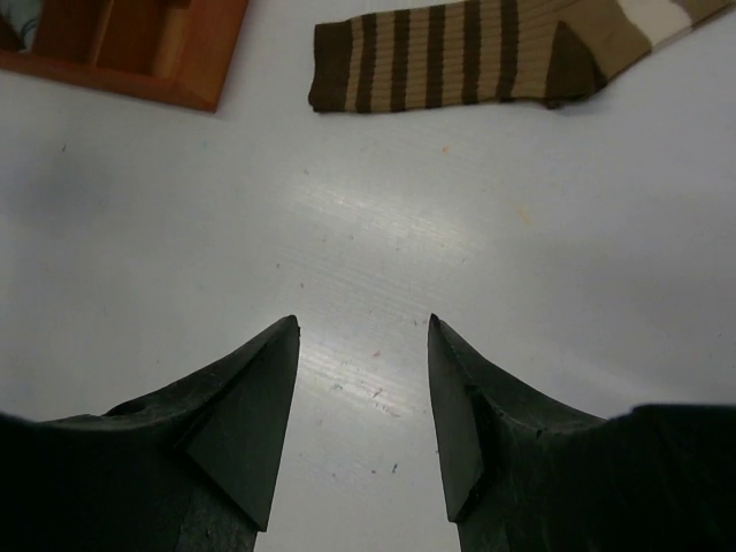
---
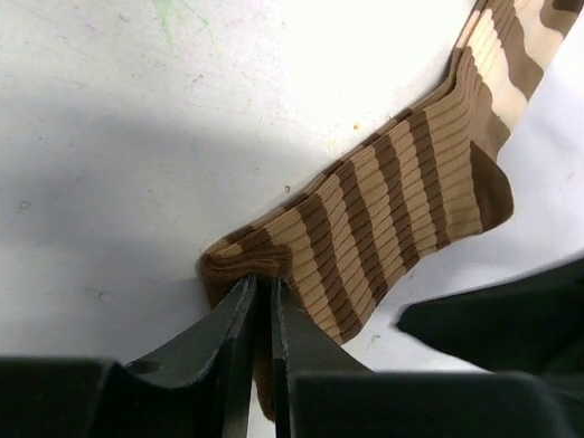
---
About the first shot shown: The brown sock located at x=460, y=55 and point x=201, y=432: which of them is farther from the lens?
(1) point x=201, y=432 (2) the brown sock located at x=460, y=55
2
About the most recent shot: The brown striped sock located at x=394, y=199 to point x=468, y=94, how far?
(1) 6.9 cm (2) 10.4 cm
1
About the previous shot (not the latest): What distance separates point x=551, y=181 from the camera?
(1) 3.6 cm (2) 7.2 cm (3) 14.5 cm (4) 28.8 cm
4
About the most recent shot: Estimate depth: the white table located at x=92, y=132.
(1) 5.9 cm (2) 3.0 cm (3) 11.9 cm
3
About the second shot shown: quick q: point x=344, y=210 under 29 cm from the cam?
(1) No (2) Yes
2
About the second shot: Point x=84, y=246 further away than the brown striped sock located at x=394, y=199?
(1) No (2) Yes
1
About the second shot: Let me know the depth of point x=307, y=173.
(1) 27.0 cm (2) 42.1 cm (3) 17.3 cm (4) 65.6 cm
3
